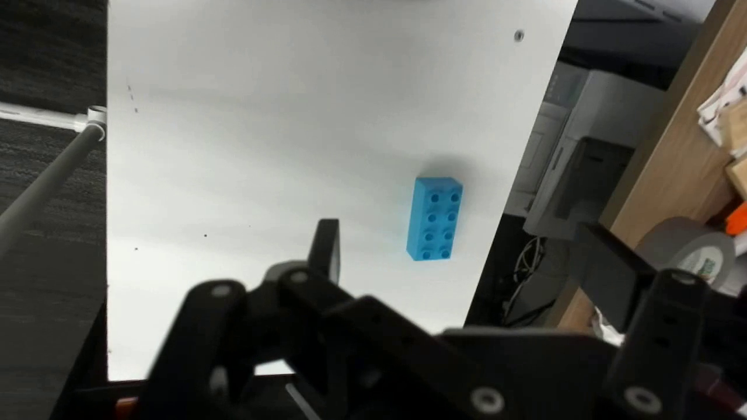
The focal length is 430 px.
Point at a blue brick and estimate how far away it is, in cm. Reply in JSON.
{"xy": [436, 196], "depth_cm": 31.2}
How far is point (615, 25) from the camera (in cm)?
92.4
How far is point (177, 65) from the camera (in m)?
0.251
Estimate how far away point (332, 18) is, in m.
0.264
